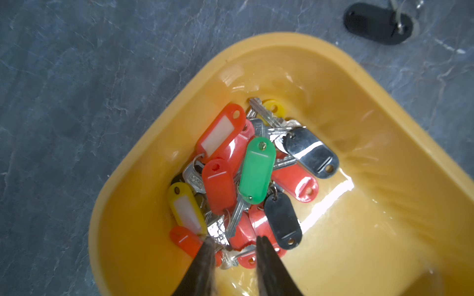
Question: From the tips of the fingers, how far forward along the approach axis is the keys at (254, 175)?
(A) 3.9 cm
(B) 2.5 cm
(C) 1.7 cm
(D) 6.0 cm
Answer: A

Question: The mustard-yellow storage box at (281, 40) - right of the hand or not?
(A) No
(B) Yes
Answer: B

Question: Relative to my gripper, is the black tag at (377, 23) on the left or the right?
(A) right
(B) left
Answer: A

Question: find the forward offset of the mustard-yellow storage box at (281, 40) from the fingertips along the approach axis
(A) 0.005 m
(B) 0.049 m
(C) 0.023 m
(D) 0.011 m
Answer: C

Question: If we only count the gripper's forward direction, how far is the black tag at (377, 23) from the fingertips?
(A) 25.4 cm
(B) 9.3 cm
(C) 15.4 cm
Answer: B

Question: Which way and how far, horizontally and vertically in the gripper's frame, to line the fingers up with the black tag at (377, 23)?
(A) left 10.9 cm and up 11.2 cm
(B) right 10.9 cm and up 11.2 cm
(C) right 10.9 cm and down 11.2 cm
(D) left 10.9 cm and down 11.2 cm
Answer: B

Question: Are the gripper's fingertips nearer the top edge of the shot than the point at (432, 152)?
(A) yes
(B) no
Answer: B

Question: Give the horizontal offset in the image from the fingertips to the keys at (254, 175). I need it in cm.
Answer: right 1.4 cm

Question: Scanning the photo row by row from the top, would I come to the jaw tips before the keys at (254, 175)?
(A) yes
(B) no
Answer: B

